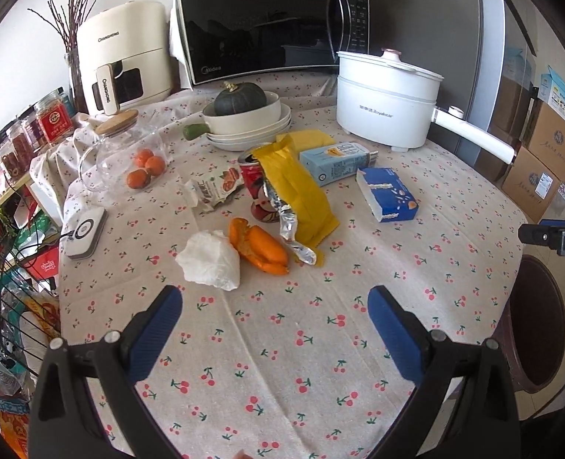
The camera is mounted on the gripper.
In the comparison between the spot at pixel x=415, y=175 and the spot at pixel x=140, y=325, the closer to the camera is the spot at pixel x=140, y=325.
The spot at pixel x=377, y=272 lies at roughly 22.3 cm from the camera.
Along the optical axis, the spot at pixel x=214, y=164 is offset behind the spot at pixel x=183, y=241 by 10.8 cm.
The z-distance from the camera to the spot at pixel x=209, y=215 is 28.4 cm.
